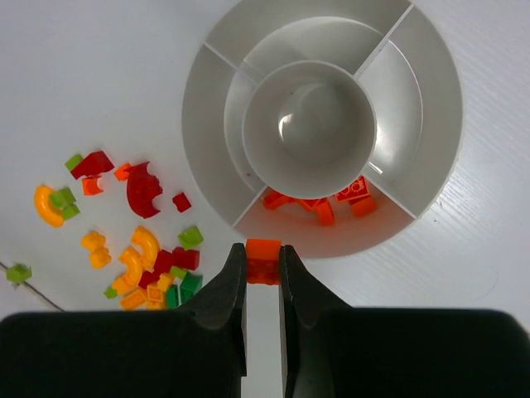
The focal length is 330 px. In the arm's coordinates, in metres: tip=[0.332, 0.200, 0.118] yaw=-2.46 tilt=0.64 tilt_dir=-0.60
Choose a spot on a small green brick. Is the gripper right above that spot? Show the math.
Small green brick: at (190, 238)
Where the gripper would land: (264, 250)
Offset right in the picture ≈ -0.097 m
Offset up in the picture ≈ -0.047 m (as if seen from straight overhead; perspective puts the point's pixel above the landing spot)
Picture right, in the arm's axes = (cos(yaw), sin(yaw)) = (cos(-2.46), sin(-2.46)) = (-0.777, -0.630)
Picture up, in the arm's axes = (-sin(yaw), cos(yaw)) = (0.630, -0.777)
Move = offset right · picture right + offset up · picture up = -0.097 · (-0.777, -0.630) + (-0.047) · (0.630, -0.777) = (0.046, 0.098) m
New position = tip + move = (0.332, 0.200) + (0.046, 0.098) = (0.378, 0.298) m
Length of the move = √(0.046² + 0.098²) = 0.108 m
Lined up (within 0.02 m)? 0.108 ≥ 0.02, so no
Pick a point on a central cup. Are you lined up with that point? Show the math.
Central cup: at (310, 124)
Where the gripper would land: (264, 250)
Offset right in the picture ≈ 0.010 m
Offset up in the picture ≈ 0.055 m
Picture right, in the arm's axes = (cos(yaw), sin(yaw)) = (cos(-2.46), sin(-2.46)) = (-0.777, -0.630)
Picture up, in the arm's axes = (-sin(yaw), cos(yaw)) = (0.630, -0.777)
Move = offset right · picture right + offset up · picture up = 0.010 · (-0.777, -0.630) + 0.055 · (0.630, -0.777) = (0.027, -0.049) m
New position = tip + move = (0.332, 0.200) + (0.027, -0.049) = (0.359, 0.151) m
Length of the move = √(0.027² + (-0.049)²) = 0.056 m
Lined up (within 0.02 m)? 0.056 ≥ 0.02, so no
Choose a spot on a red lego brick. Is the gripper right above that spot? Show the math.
Red lego brick: at (185, 259)
Where the gripper would land: (264, 250)
Offset right in the picture ≈ -0.105 m
Offset up in the picture ≈ -0.067 m
Picture right, in the arm's axes = (cos(yaw), sin(yaw)) = (cos(-2.46), sin(-2.46)) = (-0.777, -0.630)
Picture up, in the arm's axes = (-sin(yaw), cos(yaw)) = (0.630, -0.777)
Move = offset right · picture right + offset up · picture up = -0.105 · (-0.777, -0.630) + (-0.067) · (0.630, -0.777) = (0.039, 0.118) m
New position = tip + move = (0.332, 0.200) + (0.039, 0.118) = (0.371, 0.318) m
Length of the move = √(0.039² + 0.118²) = 0.124 m
Lined up (within 0.02 m)? 0.124 ≥ 0.02, so no
